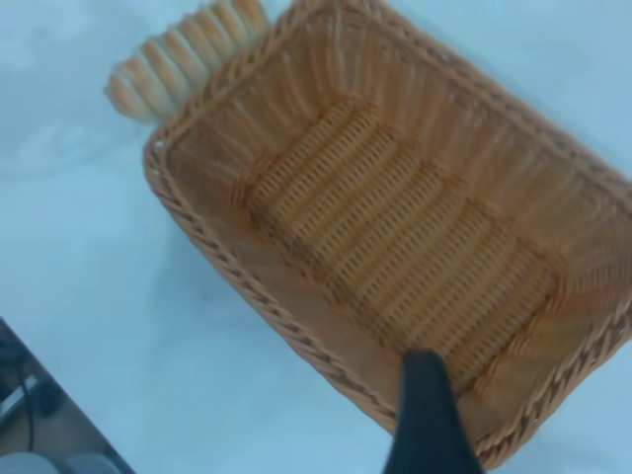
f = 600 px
<question>how far between pixel (x=606, y=346) and pixel (x=554, y=404)
I need it in centimetres. Roughly is fine.</question>
<answer>Approx. 4 centimeters</answer>
<question>how far between pixel (x=477, y=168) and pixel (x=163, y=211)
I need it in centimetres. Roughly is fine.</question>
<answer>Approx. 24 centimeters</answer>
<question>how far between pixel (x=267, y=219) and pixel (x=237, y=208)
I need it in centimetres. Roughly is fine.</question>
<answer>Approx. 2 centimeters</answer>
